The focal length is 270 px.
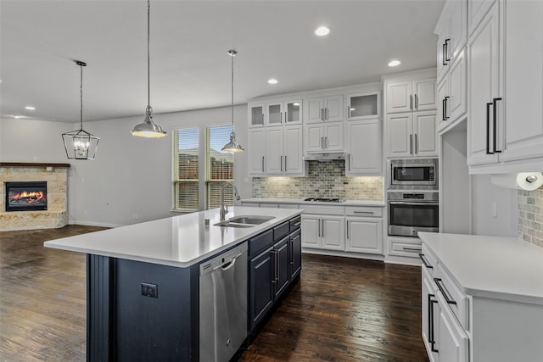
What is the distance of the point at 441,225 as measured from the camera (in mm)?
2512

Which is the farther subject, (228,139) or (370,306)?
(228,139)

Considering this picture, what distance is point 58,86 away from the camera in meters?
4.76

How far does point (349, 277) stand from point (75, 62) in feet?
15.6

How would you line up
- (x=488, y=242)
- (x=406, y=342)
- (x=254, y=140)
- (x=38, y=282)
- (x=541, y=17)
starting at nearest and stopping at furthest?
(x=541, y=17) < (x=488, y=242) < (x=406, y=342) < (x=38, y=282) < (x=254, y=140)

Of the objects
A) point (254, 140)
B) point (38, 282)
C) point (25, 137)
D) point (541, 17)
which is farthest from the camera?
point (25, 137)

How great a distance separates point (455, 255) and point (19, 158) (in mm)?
9724

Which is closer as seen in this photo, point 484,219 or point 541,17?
point 541,17

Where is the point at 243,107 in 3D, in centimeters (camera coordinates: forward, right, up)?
(587, -60, 160)

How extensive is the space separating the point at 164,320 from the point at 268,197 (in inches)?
159

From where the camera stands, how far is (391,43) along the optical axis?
10.7 feet

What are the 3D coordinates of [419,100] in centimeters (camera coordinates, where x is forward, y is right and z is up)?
(403, 221, 120)

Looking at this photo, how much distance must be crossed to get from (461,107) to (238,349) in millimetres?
2410

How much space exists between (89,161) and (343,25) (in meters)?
7.52

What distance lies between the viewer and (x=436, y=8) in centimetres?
256

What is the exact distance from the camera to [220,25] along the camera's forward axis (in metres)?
2.85

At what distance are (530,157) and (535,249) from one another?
788 millimetres

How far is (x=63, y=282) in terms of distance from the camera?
3.43m

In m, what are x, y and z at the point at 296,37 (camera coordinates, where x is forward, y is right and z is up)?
(3.09, 0.29, 1.64)

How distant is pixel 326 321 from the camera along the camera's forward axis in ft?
8.14

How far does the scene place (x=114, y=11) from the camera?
2592 millimetres

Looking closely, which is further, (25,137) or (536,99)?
(25,137)

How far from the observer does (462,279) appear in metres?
1.14
